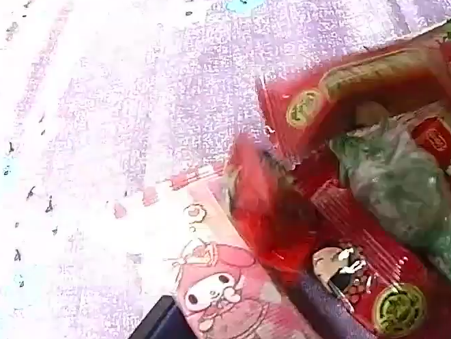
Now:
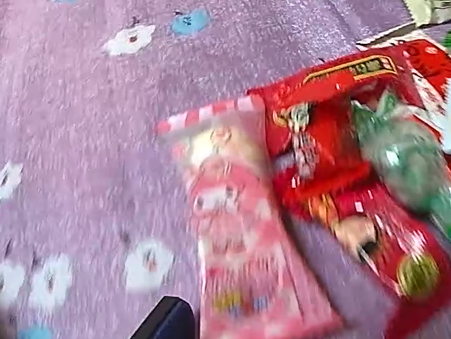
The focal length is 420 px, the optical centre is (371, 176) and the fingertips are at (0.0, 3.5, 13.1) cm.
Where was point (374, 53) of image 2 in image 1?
[411, 46]
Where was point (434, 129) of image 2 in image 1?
out of view
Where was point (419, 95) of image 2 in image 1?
out of view
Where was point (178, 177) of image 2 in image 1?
[192, 150]
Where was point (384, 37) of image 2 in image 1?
[436, 29]
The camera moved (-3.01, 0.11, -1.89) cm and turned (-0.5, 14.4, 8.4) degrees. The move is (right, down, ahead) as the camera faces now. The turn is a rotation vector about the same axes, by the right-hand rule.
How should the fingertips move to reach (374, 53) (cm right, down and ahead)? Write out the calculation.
Match in image 1: (411, 46)
Lens distortion: small
Without the rotation = (411, 46) rotated by (0.5, -14.4, -8.4) degrees = (285, 43)
Parallax in x = 285 − 374 = -89 px
Pixels from centre = 285 − 371 = -86 px
Depth = (focal length × move right − pixels from centre × move ahead) ÷ parallax = (420 × (-3.01) − (-86) × (-1.89)) ÷ (-89) = (-1264.2 − 162.54) ÷ (-89) = -1426.74 ÷ (-89) = 16.0 cm
Right of the camera = (x − centre x) × depth ÷ focal length = (374 − 371) × 16.0 ÷ 420 = 0.1 cm
Down from the camera = (y − centre y) × depth ÷ focal length = (53 − 176) × 16.0 ÷ 420 = -4.7 cm
Offset = (right, down, depth) − fingertips = (0.1, -4.7, 16.0) − (0.0, 3.5, 13.1) = (0.1, -8.2, 2.9) cm
Would closing now pinch that exact spot? no
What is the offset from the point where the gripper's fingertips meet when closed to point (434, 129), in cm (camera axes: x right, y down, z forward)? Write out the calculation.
Match in image 1: out of view, so can't triangulate
Depth by eye ≈ 14.5 cm
Right of the camera = (x − centre x) × depth ÷ focal length = (434 − 371) × 14.5 ÷ 420 = 2.2 cm
Down from the camera = (y − centre y) × depth ÷ focal length = (129 − 176) × 14.5 ÷ 420 = -1.6 cm
Offset = (right, down, depth) − fingertips = (2.2, -1.6, 14.5) − (0.0, 3.5, 13.1) = (2.2, -5.1, 1.4) cm
Would closing now pinch that exact spot? no
